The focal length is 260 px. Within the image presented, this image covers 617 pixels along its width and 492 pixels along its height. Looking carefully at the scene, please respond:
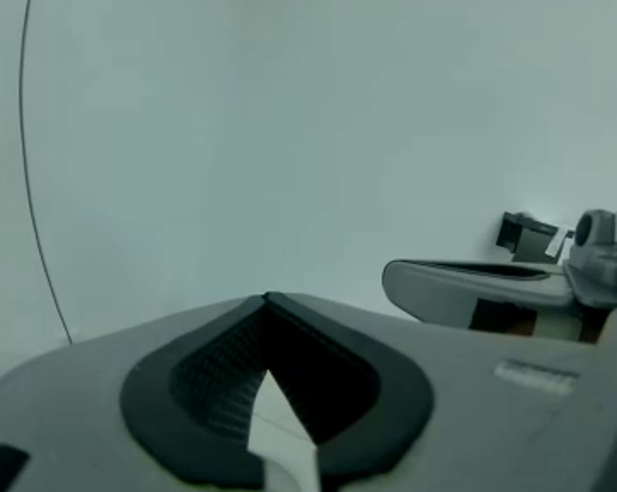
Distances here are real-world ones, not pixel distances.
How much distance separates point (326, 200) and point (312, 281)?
0.939 feet

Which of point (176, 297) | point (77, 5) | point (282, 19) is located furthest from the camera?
point (176, 297)

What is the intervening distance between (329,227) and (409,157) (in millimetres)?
327

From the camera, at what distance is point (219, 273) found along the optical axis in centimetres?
106.3

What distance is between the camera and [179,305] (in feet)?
3.484

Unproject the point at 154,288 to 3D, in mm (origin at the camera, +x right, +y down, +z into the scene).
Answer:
(-568, 188, 881)

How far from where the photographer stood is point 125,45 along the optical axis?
0.415 m

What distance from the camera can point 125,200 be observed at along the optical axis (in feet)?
2.071

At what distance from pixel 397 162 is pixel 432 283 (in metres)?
0.679

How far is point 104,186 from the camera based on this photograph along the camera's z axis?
554 mm

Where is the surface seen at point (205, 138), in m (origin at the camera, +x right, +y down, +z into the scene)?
(-0.374, -0.387, 0.829)

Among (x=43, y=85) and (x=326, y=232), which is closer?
(x=43, y=85)

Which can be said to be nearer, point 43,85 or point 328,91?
point 43,85

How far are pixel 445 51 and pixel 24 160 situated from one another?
115.5cm

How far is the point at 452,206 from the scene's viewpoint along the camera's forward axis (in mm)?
713

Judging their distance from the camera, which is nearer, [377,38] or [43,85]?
[43,85]

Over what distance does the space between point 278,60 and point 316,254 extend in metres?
0.708

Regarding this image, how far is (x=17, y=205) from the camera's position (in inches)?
14.09

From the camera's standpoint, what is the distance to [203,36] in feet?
2.019

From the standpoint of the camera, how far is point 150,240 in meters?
0.784

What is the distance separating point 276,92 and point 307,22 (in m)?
0.284

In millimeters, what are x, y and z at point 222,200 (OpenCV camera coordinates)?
(-340, -176, 973)

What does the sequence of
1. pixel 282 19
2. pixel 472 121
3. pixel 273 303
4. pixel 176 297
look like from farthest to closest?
pixel 176 297 → pixel 282 19 → pixel 472 121 → pixel 273 303
